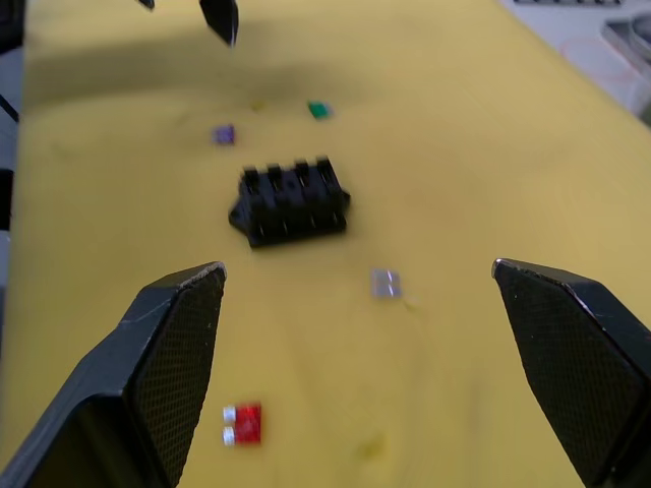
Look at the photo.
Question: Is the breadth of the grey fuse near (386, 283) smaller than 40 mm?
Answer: yes

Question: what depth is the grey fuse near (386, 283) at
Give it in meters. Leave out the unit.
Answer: 0.233

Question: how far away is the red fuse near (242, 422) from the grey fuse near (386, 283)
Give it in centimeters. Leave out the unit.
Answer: 10.7

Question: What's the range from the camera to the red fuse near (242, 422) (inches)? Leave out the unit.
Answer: 7.5

